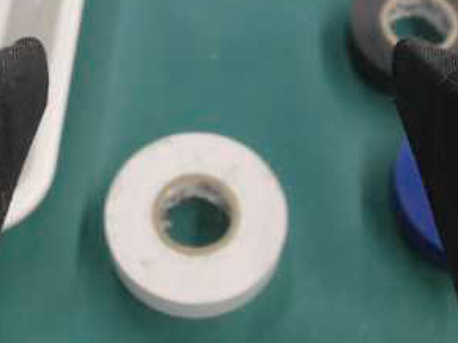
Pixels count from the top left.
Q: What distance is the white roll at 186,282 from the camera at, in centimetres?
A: 40.1 cm.
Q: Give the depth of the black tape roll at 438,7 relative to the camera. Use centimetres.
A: 48.1 cm.
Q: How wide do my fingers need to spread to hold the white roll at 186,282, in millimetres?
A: 75 mm.
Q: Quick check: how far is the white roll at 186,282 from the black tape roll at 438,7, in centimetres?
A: 18.2 cm.
